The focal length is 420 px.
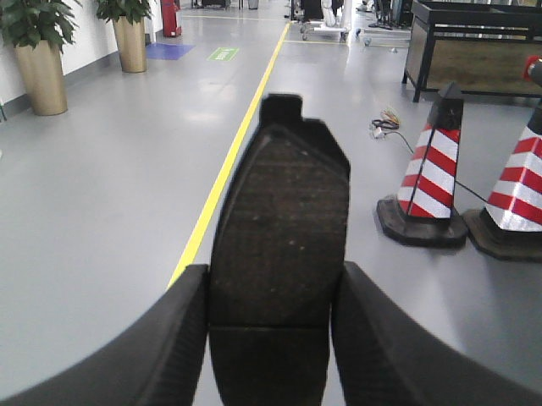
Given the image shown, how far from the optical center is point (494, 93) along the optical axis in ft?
11.732

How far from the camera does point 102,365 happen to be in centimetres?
7.0

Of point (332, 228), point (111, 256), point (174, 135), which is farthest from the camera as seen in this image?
point (174, 135)

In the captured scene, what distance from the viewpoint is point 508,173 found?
180.5cm

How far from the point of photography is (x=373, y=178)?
2399 millimetres

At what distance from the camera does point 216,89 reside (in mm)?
3820

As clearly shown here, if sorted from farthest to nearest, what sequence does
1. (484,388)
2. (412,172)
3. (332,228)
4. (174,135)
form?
(174,135) → (412,172) → (332,228) → (484,388)

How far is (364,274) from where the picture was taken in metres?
0.107

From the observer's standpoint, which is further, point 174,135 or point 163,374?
point 174,135

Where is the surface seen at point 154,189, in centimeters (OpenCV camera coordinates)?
(-61.5, -0.3, 221.3)

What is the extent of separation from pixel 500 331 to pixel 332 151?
160.0 centimetres

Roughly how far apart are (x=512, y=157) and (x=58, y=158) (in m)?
2.408

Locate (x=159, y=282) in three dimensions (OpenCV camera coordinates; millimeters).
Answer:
(-424, 355, 1599)

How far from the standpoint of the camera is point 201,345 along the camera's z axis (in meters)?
0.110

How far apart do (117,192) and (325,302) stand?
220.4 cm

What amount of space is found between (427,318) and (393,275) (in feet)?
0.765

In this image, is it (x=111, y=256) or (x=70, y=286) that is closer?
(x=70, y=286)

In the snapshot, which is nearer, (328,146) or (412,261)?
(328,146)

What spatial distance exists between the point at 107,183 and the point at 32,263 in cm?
67.3

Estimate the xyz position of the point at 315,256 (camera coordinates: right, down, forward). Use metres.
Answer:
(0.013, 0.019, 0.119)

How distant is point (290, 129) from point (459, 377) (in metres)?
0.073

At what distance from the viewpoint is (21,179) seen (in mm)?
2278

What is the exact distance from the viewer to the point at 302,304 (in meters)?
0.124
